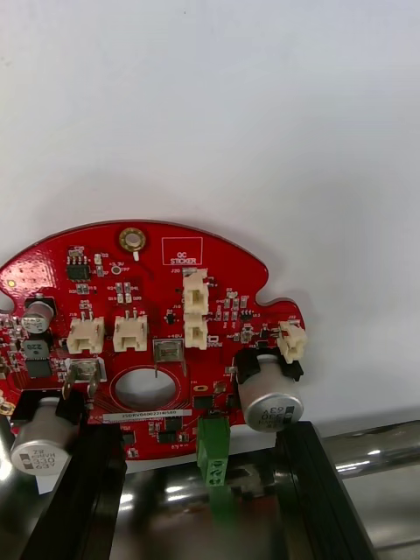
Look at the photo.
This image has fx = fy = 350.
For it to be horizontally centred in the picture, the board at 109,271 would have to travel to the right.
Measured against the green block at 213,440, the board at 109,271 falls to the left in the image.
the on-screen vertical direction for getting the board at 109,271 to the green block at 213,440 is down
